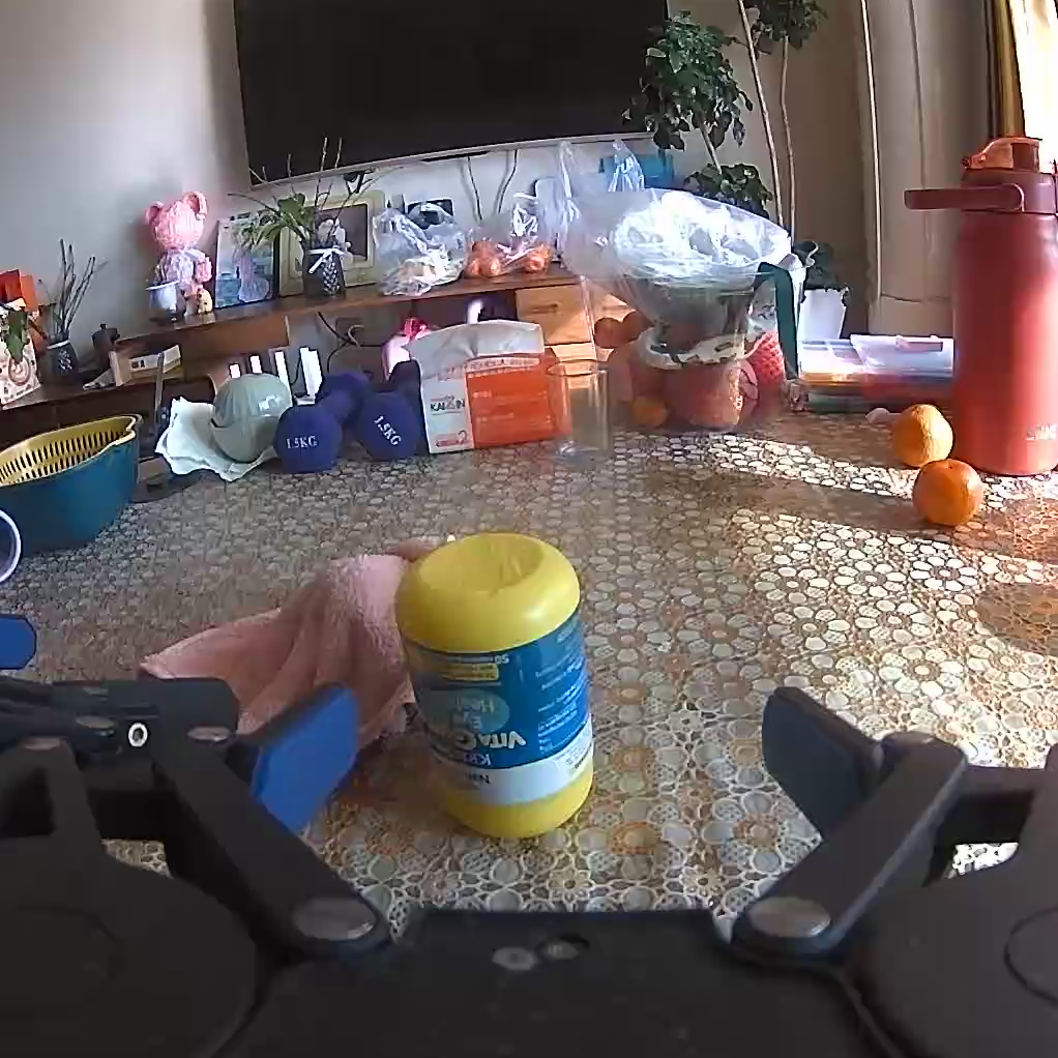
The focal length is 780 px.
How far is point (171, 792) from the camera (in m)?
0.075
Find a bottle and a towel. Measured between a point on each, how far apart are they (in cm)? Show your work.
Bottle: pixel (501, 692), depth ≈ 24.0 cm
Towel: pixel (311, 639), depth ≈ 32.3 cm
Difference across the image ≈ 9.1 cm
Depth difference = 32.3 - 24.0 = 8.3 cm
Total distance = sqrt(difference across the image^2 + depth difference^2) = sqrt(9.1^2 + 8.3^2) = 12.3 cm
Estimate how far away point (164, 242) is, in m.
2.007
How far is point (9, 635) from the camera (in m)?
0.200
